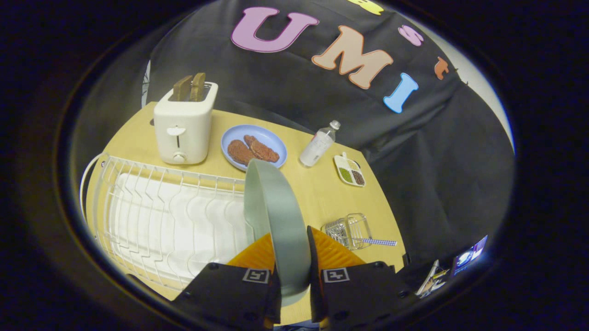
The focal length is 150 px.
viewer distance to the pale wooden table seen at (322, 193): 463 mm
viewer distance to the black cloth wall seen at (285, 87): 580 mm
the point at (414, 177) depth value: 842 mm
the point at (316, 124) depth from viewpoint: 771 mm
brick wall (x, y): no brick wall in view
